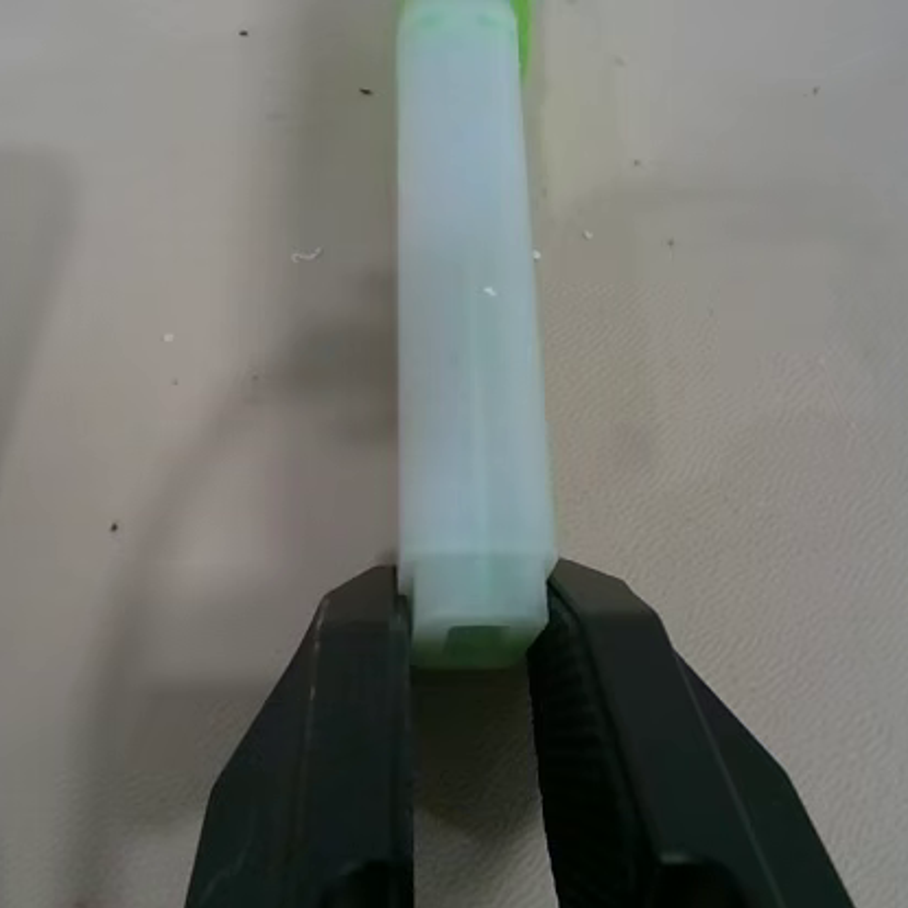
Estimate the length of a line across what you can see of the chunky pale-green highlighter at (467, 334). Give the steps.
Physical span ≈ 1.5 cm
Opposite edges: (400, 334), (540, 334)
Span in pixels = 540 - 400 = 140 px
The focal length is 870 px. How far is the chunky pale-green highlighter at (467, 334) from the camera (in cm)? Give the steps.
Depth = focal length × physical span / span in pixels = 870 × 1.5 / 140 = 9.3 cm
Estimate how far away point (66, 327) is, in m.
0.121
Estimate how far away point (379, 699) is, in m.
0.068
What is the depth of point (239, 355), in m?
0.118
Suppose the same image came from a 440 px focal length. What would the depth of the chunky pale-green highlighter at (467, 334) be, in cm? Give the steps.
Depth = focal length × physical span / span in pixels = 440 × 1.5 / 140 = 4.7 cm
